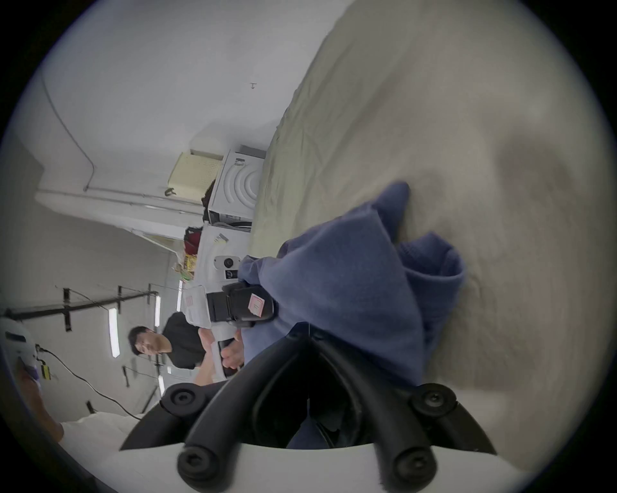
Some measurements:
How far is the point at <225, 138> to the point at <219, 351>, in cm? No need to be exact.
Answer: 163 centimetres.
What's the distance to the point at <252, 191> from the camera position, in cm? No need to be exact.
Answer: 131 centimetres.
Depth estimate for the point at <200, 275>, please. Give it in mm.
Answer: 1070 millimetres.
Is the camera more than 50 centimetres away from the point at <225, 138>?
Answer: Yes.
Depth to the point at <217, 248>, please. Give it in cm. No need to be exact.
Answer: 114 centimetres.
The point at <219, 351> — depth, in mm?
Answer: 236 millimetres.
